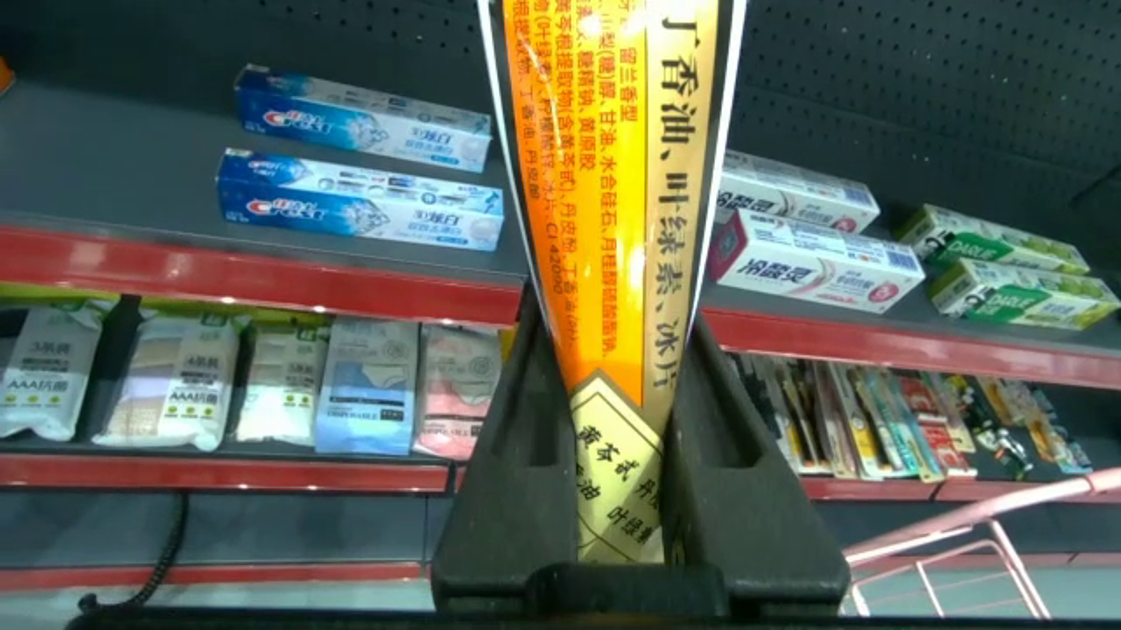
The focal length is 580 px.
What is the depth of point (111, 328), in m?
0.74
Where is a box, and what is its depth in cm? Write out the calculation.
Pixel: (293, 105)
Edge pixels: (238, 95), (487, 144)
Span in pixels = sqrt((487 - 238)^2 + (144 - 95)^2) = 254 px
True span ≈ 19.7 cm
Depth = focal length * true span / span in pixels = 580 * 19.7 / 254 = 45.0 cm
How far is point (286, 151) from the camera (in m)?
0.47
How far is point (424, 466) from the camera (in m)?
0.77
